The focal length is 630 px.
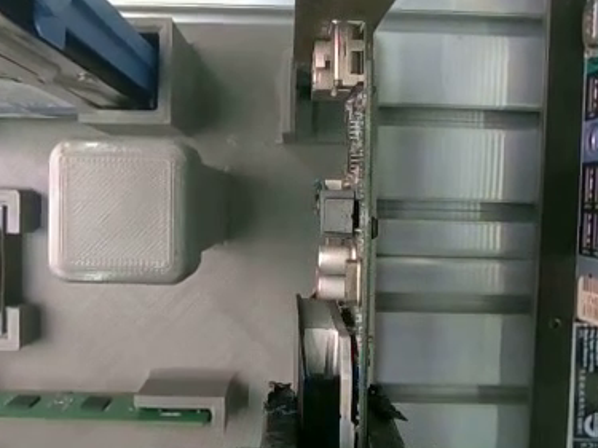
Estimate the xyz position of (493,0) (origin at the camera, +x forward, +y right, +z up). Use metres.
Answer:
(0.266, 0.083, 0.095)

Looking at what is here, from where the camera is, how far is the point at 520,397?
0.271 meters

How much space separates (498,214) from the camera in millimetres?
269

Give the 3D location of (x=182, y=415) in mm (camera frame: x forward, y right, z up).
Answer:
(242, -45, -74)

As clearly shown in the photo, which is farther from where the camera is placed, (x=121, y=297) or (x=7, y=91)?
(x=121, y=297)

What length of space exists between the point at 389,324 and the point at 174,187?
6.64 inches

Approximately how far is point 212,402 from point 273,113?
11.9 cm

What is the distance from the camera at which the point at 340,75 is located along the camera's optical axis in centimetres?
13.9

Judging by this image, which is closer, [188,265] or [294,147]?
[188,265]

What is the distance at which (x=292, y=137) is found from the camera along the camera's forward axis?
0.240m

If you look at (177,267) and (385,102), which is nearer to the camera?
(177,267)

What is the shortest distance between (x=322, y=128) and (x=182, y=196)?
13.5 centimetres

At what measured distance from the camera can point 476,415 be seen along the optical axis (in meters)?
0.272

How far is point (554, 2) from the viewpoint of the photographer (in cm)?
24.8

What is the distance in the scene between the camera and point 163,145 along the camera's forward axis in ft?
0.406

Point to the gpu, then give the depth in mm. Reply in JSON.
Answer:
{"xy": [343, 294], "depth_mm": 148}

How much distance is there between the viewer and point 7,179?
26.1cm

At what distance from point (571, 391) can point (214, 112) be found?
0.611 feet
